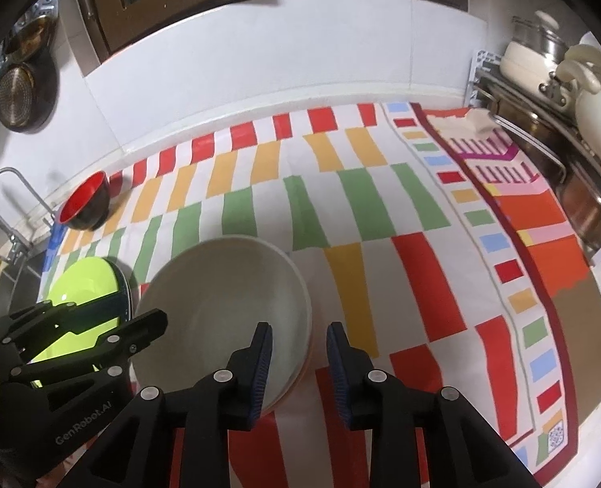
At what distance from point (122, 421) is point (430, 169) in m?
0.339

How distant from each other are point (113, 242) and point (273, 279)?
0.855 feet

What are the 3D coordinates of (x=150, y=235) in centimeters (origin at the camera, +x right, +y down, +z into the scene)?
(-18.1, -1.3, 26.0)

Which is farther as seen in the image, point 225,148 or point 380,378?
point 225,148

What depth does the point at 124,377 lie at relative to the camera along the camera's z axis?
65 mm

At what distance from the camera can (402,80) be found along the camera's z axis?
1.087 feet

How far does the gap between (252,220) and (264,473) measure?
0.223 metres

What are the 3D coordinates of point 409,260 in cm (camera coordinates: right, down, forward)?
(9.3, 1.3, 19.8)

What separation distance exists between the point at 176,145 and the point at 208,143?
6.4cm

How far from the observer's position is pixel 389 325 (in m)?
0.167

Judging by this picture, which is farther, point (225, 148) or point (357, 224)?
point (225, 148)

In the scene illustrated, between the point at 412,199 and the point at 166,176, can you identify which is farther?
the point at 166,176

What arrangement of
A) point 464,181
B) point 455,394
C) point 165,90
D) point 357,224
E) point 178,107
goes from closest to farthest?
point 455,394
point 357,224
point 464,181
point 165,90
point 178,107

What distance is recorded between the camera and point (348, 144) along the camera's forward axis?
12.14 inches

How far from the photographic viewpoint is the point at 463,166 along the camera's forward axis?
267mm

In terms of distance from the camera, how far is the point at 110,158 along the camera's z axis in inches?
14.06

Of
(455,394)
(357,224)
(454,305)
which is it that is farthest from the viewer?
(357,224)

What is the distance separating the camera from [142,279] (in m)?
0.222

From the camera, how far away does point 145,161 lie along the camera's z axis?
0.353 m

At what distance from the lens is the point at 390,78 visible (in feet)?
1.085

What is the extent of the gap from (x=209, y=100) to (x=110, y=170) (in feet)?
0.793

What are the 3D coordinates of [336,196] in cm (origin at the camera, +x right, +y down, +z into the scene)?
(3.7, -4.9, 25.1)

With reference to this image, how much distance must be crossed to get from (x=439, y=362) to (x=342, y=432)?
0.084 metres
